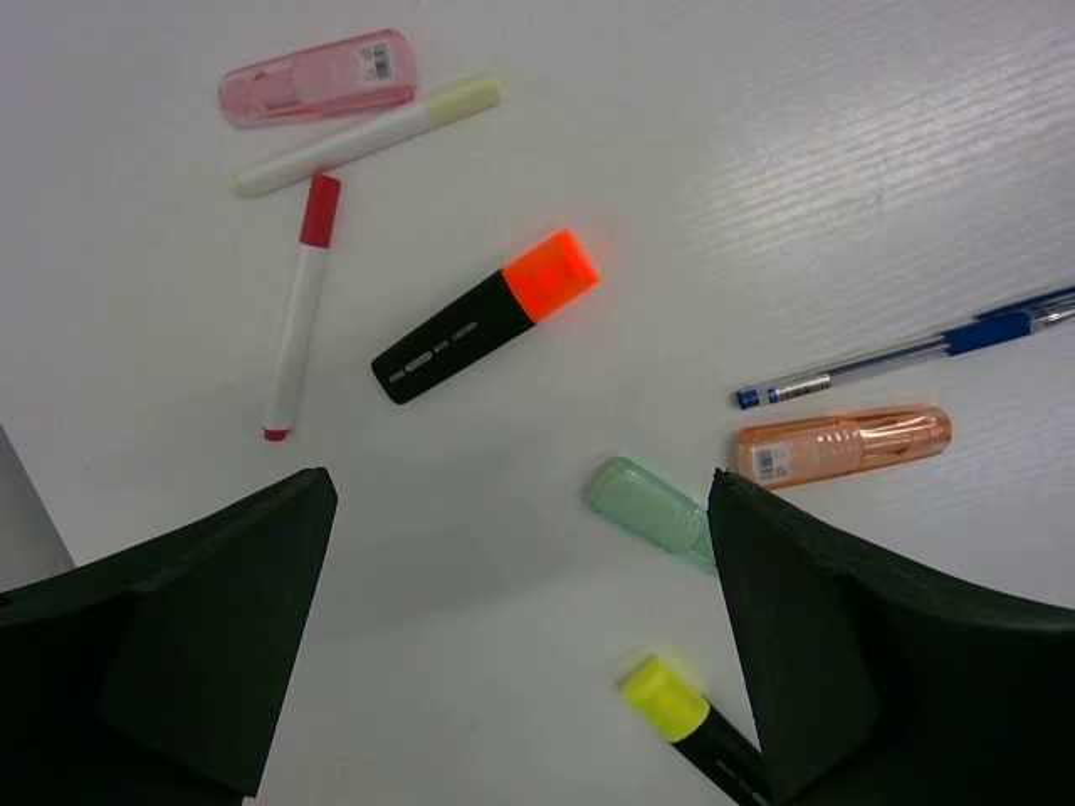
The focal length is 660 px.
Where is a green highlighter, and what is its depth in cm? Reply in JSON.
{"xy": [654, 509], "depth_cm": 28.5}
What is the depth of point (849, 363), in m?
0.27
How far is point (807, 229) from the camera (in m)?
0.26
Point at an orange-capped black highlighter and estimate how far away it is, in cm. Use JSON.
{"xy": [489, 321], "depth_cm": 27.3}
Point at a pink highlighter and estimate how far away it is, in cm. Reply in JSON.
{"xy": [321, 76], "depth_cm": 26.5}
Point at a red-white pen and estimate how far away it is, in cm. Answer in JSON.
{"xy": [299, 306], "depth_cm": 29.2}
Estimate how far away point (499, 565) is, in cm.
30.9
